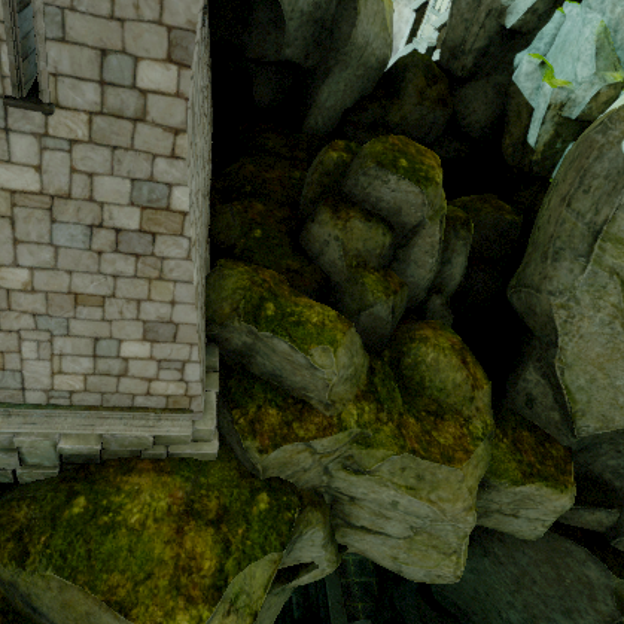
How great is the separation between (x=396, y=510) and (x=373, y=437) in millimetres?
1498

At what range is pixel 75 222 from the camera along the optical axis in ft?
18.7

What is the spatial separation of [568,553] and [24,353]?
39.5 feet

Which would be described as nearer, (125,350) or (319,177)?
(125,350)

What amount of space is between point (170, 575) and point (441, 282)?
27.9 ft

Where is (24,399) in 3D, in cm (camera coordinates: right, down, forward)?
(-433, 128, 721)

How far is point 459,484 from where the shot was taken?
9.27 metres

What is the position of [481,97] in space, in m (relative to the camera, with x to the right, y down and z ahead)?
(5.85, -7.45, 15.89)

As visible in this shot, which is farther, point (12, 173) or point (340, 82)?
point (340, 82)

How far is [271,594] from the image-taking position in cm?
928

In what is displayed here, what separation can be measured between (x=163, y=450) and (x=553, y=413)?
7943 millimetres

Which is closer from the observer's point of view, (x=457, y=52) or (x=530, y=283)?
(x=530, y=283)

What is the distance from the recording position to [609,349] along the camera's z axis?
30.7ft

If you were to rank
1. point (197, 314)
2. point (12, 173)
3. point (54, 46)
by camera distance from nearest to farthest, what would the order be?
point (54, 46)
point (12, 173)
point (197, 314)

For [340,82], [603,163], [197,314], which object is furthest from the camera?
[340,82]

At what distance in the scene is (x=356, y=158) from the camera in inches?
425

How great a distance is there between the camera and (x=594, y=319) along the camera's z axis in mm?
9303

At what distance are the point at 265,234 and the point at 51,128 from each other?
6.49 m

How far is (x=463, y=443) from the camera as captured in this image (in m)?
9.68

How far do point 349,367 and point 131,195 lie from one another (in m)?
5.09

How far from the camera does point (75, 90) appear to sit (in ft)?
15.6

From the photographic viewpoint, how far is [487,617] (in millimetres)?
15188

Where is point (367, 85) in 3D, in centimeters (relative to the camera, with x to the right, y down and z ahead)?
(195, -808, 1615)
